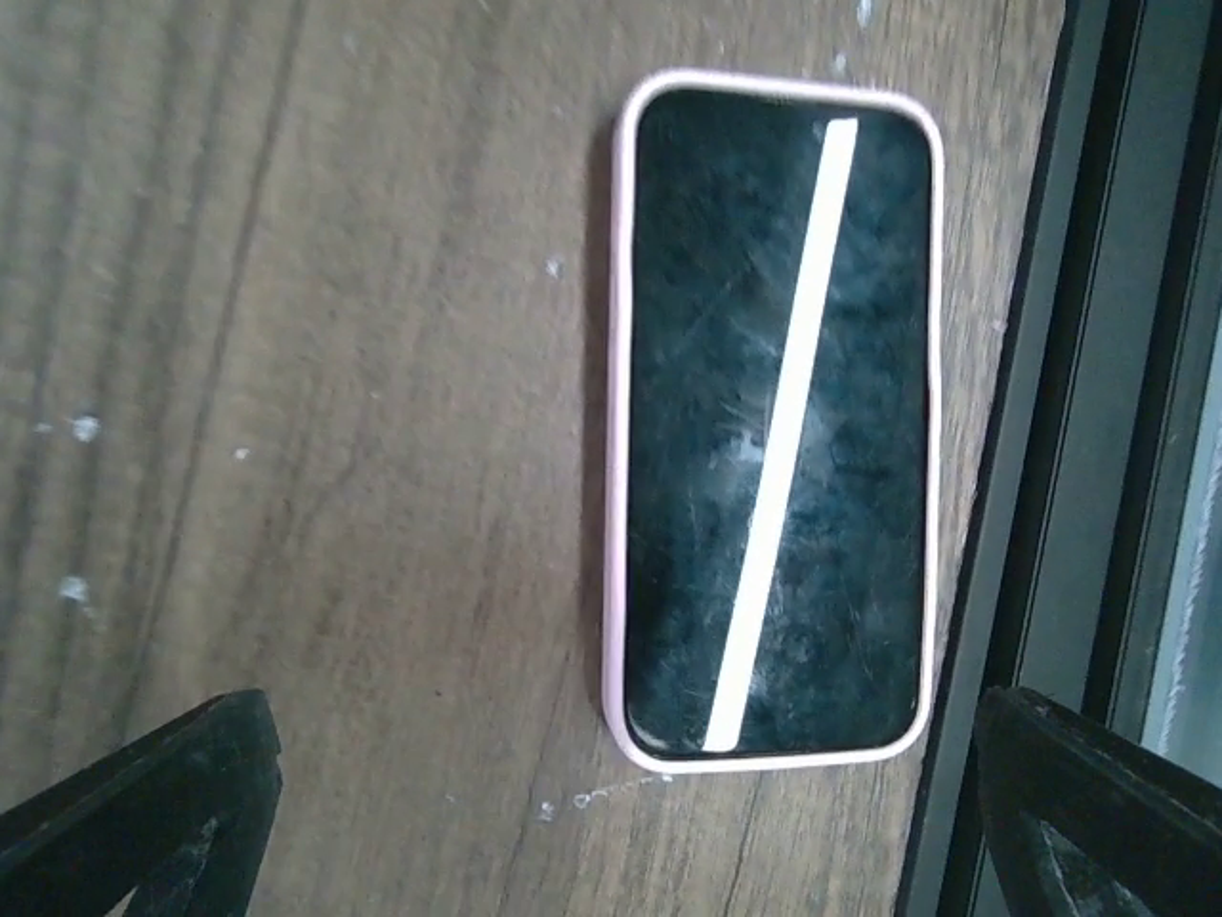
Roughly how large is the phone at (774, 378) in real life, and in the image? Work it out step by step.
True size ≈ 15.2 cm
Opposite edges: (767, 767), (780, 81)
Size in pixels = √((780 - 767)² + (767 - 81)²) = 686 px
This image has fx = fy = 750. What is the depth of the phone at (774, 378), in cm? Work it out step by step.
Depth = focal length · true size / size in pixels = 750 · 15.2 / 686 = 16.6 cm
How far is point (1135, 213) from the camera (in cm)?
19.1
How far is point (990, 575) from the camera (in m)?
0.187
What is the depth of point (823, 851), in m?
0.180
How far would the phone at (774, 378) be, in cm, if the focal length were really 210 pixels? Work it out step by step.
Depth = focal length · true size / size in pixels = 210 · 15.2 / 686 = 4.7 cm
